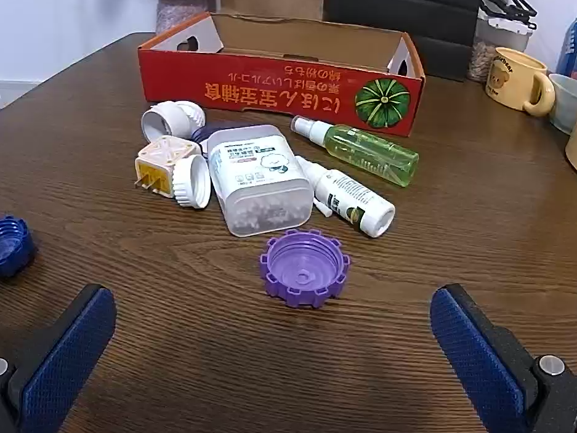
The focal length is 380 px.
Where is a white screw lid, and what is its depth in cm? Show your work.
Location: (192, 181)
Edge pixels: (190, 156), (193, 208)
Apparent size = √((193 − 190)² + (208 − 156)²) = 52 px
Real size ≈ 3.8 cm
Depth = focal length × real size / apparent size = 380 × 3.8 / 52 = 27.8 cm
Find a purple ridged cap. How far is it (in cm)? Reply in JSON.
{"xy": [306, 267], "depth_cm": 23.2}
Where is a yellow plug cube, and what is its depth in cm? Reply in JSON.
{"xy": [164, 167], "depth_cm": 28.3}
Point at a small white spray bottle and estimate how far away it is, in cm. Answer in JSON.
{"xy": [351, 196], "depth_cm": 27.1}
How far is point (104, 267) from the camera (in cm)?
23.7
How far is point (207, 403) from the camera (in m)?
0.17
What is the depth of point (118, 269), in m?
0.24
